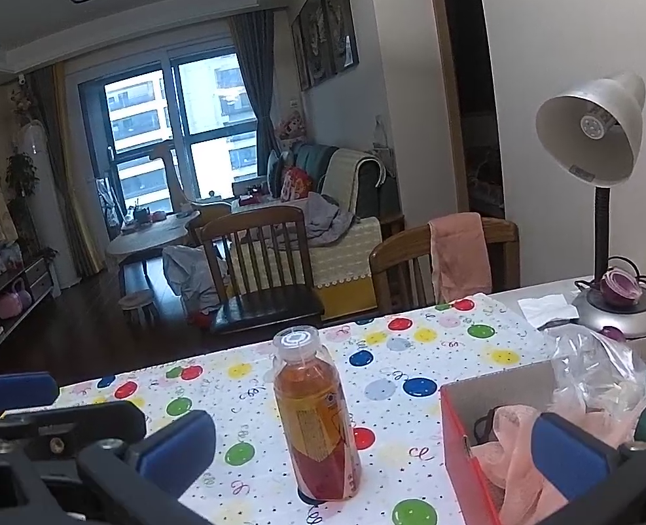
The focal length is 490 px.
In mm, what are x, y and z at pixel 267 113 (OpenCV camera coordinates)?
(-574, -1487, 4716)

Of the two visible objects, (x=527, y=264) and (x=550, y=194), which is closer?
(x=550, y=194)

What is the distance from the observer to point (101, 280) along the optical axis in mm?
4366

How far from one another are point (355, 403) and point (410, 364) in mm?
112

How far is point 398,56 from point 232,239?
1.095 m

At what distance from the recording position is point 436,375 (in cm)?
63.5

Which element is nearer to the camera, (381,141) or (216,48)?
(381,141)

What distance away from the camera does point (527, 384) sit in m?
0.436

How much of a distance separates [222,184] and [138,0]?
6.771ft

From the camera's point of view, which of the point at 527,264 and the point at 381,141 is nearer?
the point at 527,264

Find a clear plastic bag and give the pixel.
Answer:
(598, 372)

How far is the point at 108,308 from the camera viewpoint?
353.7 centimetres

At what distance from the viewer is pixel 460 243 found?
4.085 feet

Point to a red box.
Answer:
(467, 484)

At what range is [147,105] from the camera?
460.7 cm

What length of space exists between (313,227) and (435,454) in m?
1.638

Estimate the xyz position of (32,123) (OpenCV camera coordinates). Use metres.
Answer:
(-2.845, -1.384, 4.005)

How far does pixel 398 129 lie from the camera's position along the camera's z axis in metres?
2.156

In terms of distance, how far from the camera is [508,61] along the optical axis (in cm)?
110.3

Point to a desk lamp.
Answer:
(602,197)
